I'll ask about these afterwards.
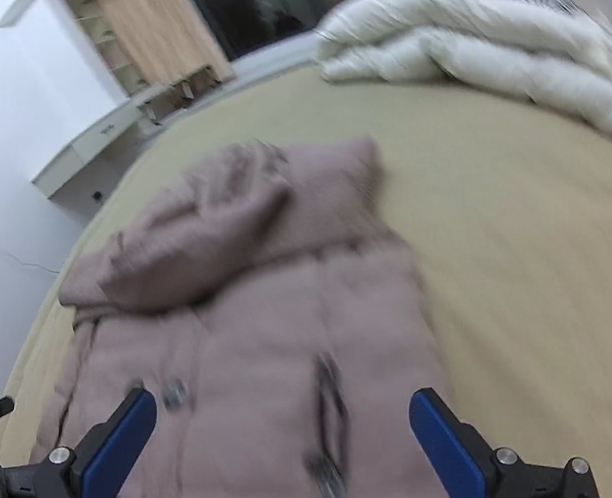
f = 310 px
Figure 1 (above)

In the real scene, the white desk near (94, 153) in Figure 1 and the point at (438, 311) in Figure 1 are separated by 200.5 cm, point to point.
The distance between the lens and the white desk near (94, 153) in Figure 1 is 151.3 cm.
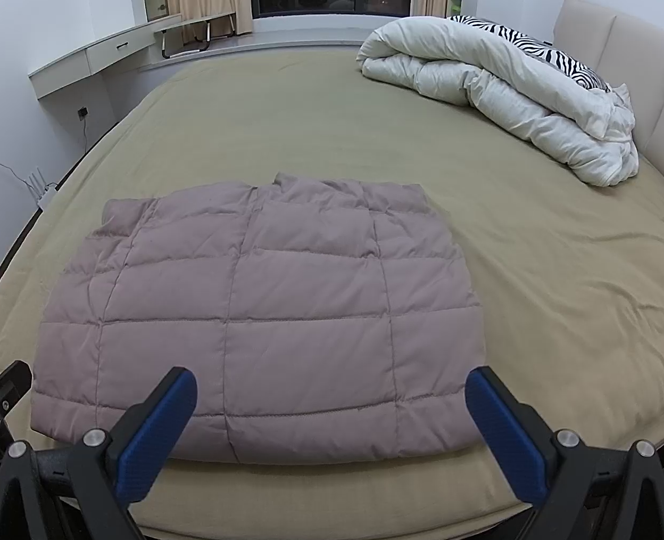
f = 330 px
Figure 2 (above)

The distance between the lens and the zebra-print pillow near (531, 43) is 66.2 cm.
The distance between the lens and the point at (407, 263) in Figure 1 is 25.2 cm.
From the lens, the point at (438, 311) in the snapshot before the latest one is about 21.9 cm away.
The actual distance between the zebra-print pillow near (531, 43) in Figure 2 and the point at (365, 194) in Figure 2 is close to 84.4 cm.
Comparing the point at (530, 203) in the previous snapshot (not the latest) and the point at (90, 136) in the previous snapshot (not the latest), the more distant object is the point at (90, 136) in the previous snapshot (not the latest).
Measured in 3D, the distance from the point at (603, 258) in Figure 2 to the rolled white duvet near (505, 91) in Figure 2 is 53.6 cm.
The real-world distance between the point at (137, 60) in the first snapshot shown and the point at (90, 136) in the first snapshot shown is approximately 124.5 cm.
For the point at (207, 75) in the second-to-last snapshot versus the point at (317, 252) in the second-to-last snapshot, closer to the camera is the point at (317, 252) in the second-to-last snapshot.
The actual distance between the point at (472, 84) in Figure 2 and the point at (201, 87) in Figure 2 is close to 88.6 cm.
